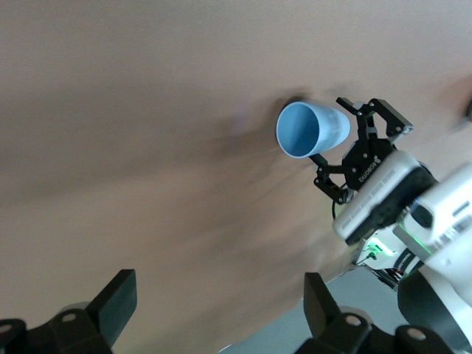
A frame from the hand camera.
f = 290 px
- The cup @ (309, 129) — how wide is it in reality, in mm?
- 72 millimeters.
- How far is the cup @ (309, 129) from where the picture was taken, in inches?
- 17.7 inches.
